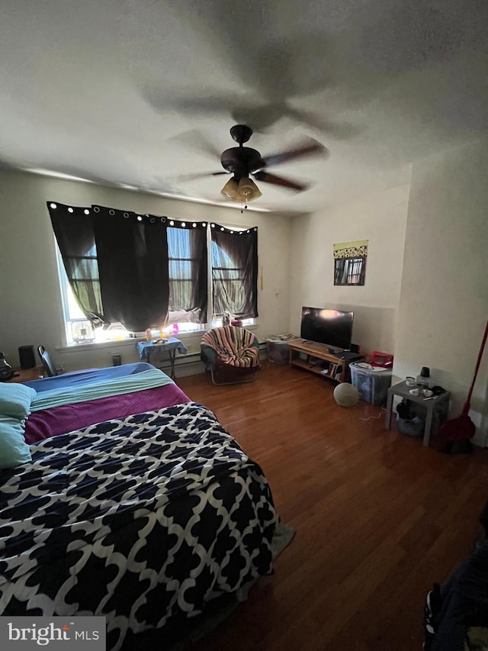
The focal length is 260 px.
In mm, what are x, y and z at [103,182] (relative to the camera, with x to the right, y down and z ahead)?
(-1660, -1682, 3066)

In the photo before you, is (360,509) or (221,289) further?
(221,289)

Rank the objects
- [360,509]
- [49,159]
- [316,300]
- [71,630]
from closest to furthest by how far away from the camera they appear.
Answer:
[71,630]
[360,509]
[49,159]
[316,300]

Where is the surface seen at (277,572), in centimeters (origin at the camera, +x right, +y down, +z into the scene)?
(17, 129, 136)

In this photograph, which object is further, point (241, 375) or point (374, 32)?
point (241, 375)

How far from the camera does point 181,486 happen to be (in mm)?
1135

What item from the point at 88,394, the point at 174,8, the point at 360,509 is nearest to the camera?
the point at 174,8

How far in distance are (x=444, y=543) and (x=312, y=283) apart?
11.9ft

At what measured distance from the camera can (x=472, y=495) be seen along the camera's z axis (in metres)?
1.80

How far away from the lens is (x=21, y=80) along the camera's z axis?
1.47 m

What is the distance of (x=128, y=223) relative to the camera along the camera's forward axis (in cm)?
333

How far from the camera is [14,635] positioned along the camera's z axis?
31.6 inches

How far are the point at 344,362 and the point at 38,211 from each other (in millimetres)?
4039

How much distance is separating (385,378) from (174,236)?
10.8 feet

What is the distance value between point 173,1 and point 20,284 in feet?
9.77

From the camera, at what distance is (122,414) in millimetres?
1818

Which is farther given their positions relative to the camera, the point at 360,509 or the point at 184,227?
the point at 184,227

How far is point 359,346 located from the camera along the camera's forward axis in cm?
378

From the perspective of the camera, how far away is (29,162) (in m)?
2.51

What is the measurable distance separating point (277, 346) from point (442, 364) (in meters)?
2.43

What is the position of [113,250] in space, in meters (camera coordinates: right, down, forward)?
(-1.65, -0.94, 3.27)

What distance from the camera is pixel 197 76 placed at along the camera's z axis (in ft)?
4.75

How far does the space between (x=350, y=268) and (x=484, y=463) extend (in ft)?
8.70
